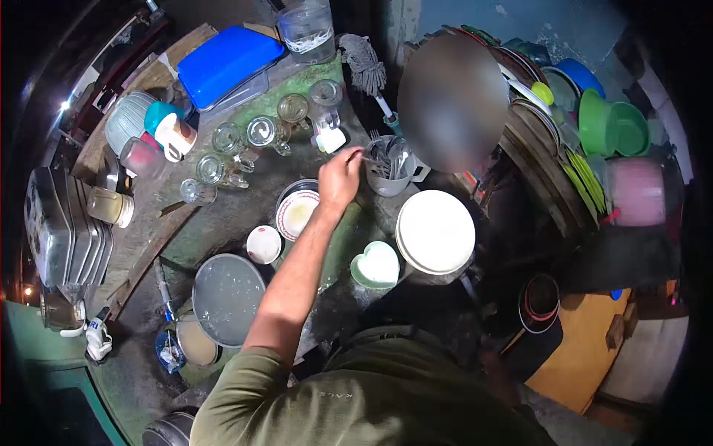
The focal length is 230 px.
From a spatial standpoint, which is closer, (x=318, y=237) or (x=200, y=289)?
(x=318, y=237)

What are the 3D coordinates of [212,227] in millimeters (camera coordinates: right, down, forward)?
(-498, -27, 719)

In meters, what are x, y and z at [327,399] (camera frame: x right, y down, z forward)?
(-0.025, 0.180, 0.203)

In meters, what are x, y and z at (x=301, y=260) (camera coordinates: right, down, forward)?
(-0.084, 0.043, 0.386)

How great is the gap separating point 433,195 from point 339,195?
297mm

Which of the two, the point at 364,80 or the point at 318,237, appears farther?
the point at 364,80

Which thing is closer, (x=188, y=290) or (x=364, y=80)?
(x=364, y=80)

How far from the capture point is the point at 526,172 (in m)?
0.597

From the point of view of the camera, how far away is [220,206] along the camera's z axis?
2.177 feet

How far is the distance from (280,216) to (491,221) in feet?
3.861

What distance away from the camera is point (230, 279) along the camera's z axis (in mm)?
809

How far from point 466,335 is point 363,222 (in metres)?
1.202

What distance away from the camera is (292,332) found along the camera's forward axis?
1.121ft

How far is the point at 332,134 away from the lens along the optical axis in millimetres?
614

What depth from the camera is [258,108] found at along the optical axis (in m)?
0.462

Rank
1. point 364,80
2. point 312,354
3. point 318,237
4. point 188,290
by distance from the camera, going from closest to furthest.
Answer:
1. point 318,237
2. point 364,80
3. point 312,354
4. point 188,290

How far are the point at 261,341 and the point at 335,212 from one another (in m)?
0.256

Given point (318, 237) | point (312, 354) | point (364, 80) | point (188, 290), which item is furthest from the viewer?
point (188, 290)

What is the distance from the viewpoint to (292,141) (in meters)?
0.700

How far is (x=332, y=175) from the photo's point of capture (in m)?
0.412

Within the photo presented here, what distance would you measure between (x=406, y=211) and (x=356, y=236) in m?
0.402

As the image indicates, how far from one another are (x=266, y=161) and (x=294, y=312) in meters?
0.514

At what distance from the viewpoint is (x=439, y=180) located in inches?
53.33
